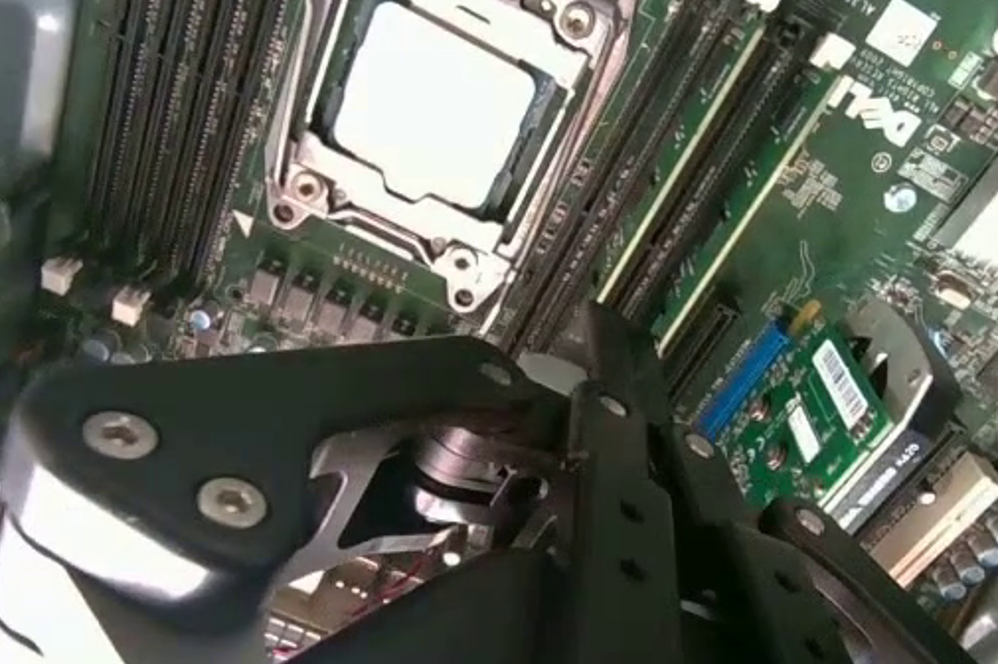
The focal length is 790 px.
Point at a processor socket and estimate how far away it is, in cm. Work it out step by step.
Position in the image: (453, 72)
Edges: (283, 81), (582, 149)
Apparent span = √((582 - 283)² + (149 - 81)²) = 307 px
Actual span ≈ 7.9 cm
Depth = focal length · actual span / apparent span = 790 · 7.9 / 307 = 20.3 cm
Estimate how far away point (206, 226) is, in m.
0.223
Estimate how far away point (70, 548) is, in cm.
7.0
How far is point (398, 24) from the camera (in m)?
0.188
